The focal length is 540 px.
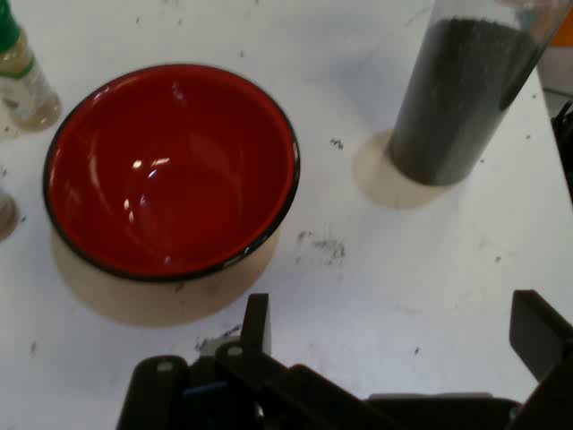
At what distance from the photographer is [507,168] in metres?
0.404

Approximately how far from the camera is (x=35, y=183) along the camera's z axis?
39.6cm

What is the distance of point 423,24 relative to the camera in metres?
0.472

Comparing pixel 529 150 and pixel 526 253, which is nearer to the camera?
pixel 526 253

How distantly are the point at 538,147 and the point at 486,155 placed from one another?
0.041 metres

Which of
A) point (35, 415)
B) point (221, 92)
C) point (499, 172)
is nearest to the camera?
point (35, 415)

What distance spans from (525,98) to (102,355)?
14.41 inches

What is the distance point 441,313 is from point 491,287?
40 mm

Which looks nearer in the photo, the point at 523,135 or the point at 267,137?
the point at 267,137

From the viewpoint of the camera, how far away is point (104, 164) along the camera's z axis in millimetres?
366

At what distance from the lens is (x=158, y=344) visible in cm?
34.3

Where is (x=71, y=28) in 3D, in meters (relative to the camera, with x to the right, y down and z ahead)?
(-0.183, -0.159, 0.465)

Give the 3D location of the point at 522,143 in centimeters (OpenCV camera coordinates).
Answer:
(17.9, -5.4, 41.4)

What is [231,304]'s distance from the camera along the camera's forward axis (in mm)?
355

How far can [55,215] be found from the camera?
0.317 m

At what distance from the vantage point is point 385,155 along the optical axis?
410mm

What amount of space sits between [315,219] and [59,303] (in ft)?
0.587

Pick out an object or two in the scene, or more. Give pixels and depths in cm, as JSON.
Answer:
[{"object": "bowl", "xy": [170, 175], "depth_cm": 39.5}]
